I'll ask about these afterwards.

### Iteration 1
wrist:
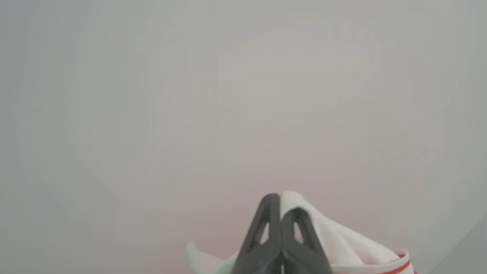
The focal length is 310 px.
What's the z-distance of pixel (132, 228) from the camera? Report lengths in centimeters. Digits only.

32.3


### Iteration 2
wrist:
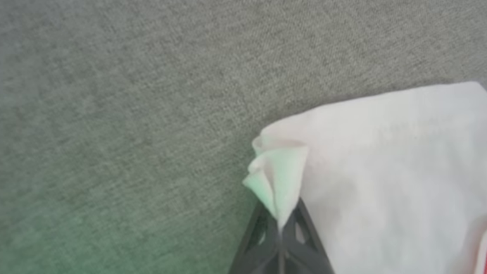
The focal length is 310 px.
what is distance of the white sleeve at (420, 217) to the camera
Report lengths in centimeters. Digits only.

11.3

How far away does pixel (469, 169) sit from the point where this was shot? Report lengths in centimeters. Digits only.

11.6

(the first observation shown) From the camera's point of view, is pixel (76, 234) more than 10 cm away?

yes

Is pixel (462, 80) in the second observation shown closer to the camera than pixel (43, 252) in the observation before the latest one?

yes

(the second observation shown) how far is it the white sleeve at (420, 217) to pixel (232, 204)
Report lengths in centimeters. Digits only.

7.5

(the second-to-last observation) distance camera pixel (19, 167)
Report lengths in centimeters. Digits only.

28.3

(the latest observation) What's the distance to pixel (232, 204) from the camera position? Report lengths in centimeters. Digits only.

10.3

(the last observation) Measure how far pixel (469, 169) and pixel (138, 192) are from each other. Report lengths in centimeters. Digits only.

12.6

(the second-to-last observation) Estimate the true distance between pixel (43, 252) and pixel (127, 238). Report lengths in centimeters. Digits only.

7.5

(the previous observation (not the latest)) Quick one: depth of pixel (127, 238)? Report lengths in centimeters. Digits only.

32.5

